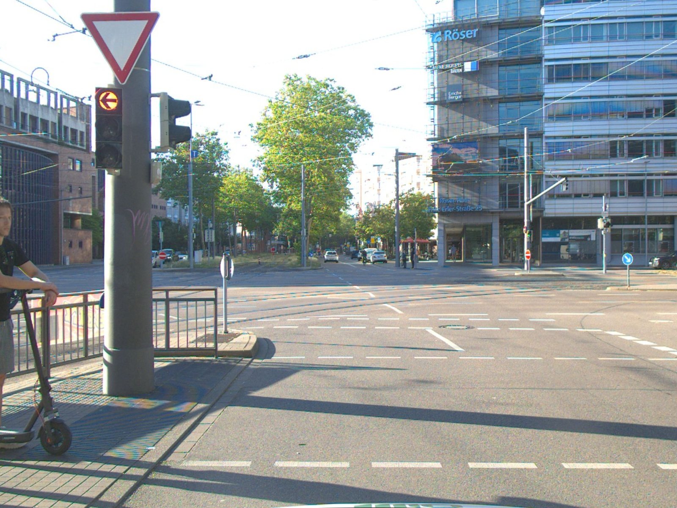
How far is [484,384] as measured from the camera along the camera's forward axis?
26.4ft

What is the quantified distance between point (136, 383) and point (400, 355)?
13.7 feet

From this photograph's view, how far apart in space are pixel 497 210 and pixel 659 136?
15.0 m

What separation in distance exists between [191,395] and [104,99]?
309 centimetres

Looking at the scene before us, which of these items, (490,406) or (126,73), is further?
(126,73)

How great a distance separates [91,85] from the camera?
728cm

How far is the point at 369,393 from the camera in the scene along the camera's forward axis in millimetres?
7636

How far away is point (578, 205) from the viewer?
59.0m

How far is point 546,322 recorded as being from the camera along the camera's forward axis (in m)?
14.8

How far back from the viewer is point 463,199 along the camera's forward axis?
6198 centimetres

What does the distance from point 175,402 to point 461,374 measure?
140 inches

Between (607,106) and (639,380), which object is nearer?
(639,380)

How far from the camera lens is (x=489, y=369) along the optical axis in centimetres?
908

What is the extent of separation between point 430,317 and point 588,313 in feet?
14.2

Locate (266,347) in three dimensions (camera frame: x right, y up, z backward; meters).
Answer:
(-1.18, -1.47, -11.35)

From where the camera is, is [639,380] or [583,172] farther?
[583,172]

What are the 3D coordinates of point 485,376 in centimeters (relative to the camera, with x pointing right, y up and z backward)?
(183, -145, -842)

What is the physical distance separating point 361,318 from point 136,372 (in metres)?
9.04

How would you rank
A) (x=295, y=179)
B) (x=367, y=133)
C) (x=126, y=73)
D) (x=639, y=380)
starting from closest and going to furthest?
(x=126, y=73) < (x=639, y=380) < (x=295, y=179) < (x=367, y=133)

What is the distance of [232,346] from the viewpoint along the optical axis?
10.4 metres

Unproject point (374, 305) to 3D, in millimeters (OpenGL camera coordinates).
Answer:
(1049, -1432, -19961)

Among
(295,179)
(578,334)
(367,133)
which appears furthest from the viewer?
(367,133)

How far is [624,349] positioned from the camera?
36.2 ft
